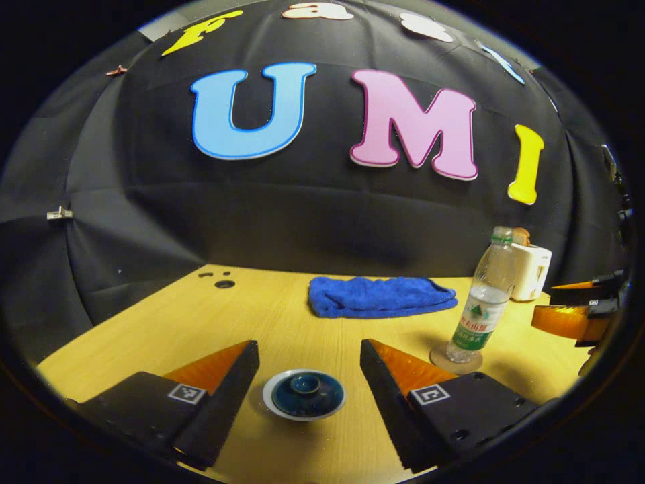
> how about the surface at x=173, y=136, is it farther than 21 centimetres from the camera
yes
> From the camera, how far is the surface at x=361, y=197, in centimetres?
Somewhere near 49.7 centimetres.
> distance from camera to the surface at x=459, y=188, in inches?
It's about 18.3 inches away.
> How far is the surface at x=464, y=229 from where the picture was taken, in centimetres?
51.5 centimetres from the camera.
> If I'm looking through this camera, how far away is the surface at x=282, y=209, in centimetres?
51.4 centimetres from the camera.
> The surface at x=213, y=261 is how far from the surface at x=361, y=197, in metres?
It comes to 0.476 metres.
